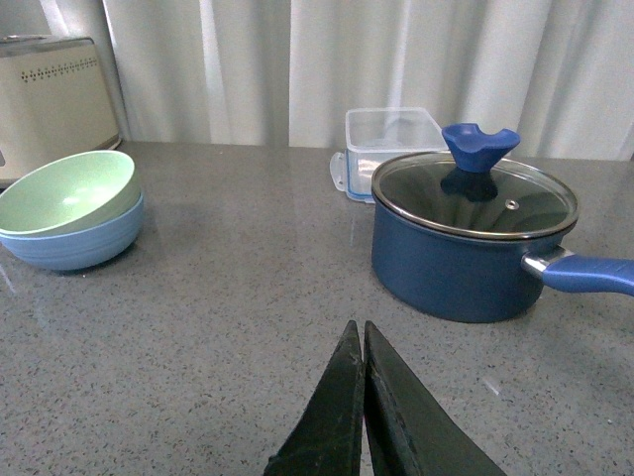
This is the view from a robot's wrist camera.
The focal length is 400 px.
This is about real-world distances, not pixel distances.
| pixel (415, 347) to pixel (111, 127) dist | 0.67 m |
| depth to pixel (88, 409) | 0.26 m |
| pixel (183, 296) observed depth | 0.36 m |
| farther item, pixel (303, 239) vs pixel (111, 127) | pixel (111, 127) |
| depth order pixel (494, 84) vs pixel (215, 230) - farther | pixel (494, 84) |
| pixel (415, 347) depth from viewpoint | 0.30 m |
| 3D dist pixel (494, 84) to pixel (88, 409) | 0.68 m |
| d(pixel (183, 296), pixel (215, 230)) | 0.12 m |
